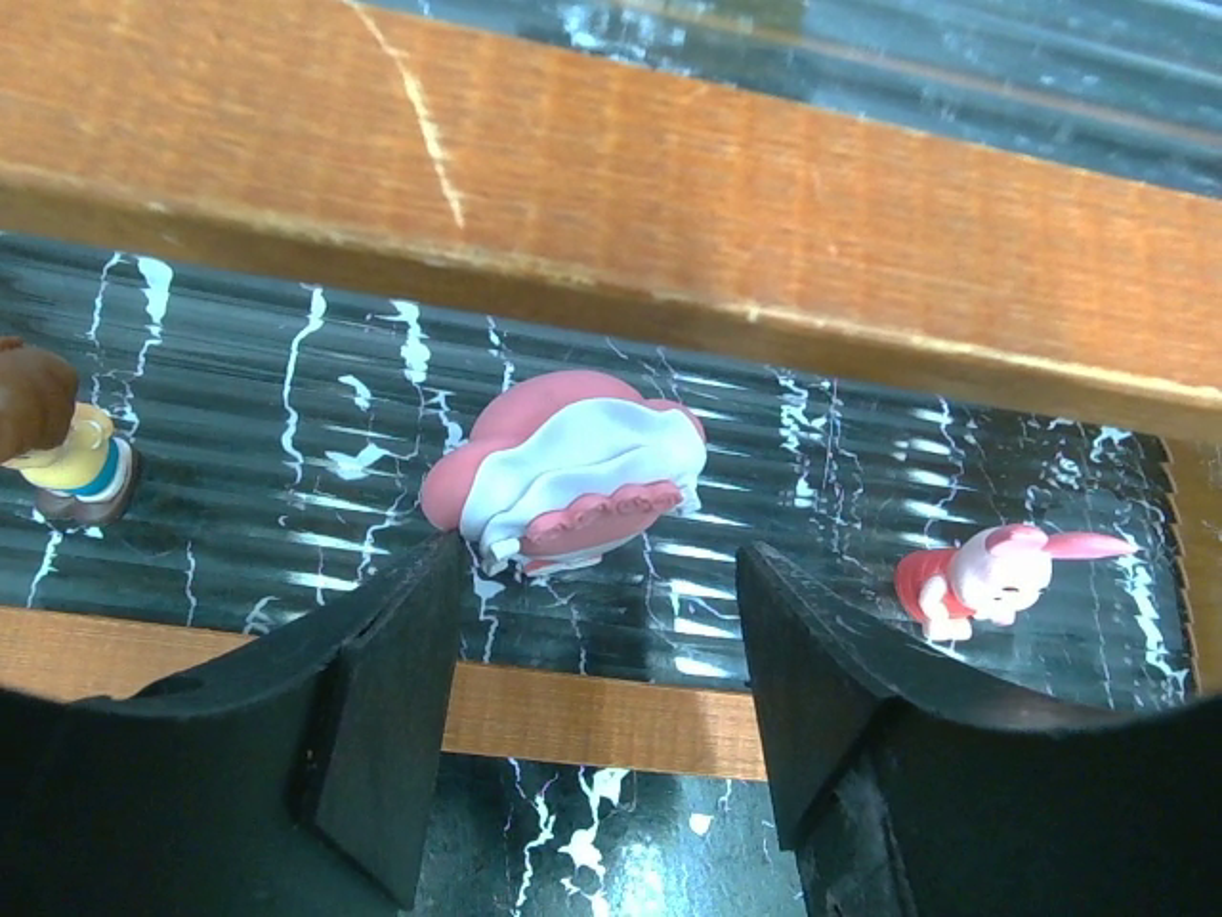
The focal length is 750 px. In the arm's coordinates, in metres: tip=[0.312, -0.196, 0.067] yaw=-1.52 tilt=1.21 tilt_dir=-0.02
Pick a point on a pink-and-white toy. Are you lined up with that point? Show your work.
Pink-and-white toy: at (569, 463)
Where the gripper would land if lowered vertically: (604, 562)
Gap right in the picture: about -0.010 m
Gap up in the picture: about 0.016 m
Picture right, in the arm's axes = (cos(yaw), sin(yaw)) = (cos(-1.52), sin(-1.52)) = (0.051, -0.999)
Picture up, in the arm's axes = (-sin(yaw), cos(yaw)) = (0.999, 0.051)
Move = gap right * picture right + gap up * picture up = -0.010 * (0.051, -0.999) + 0.016 * (0.999, 0.051) = (0.015, 0.011) m
New position = tip + move = (0.312, -0.196) + (0.015, 0.011) = (0.327, -0.185) m
Distance to move = sqrt(0.015^2 + 0.011^2) = 0.019 m
Lined up (within 0.02 m)? 0.019 < 0.02, so yes
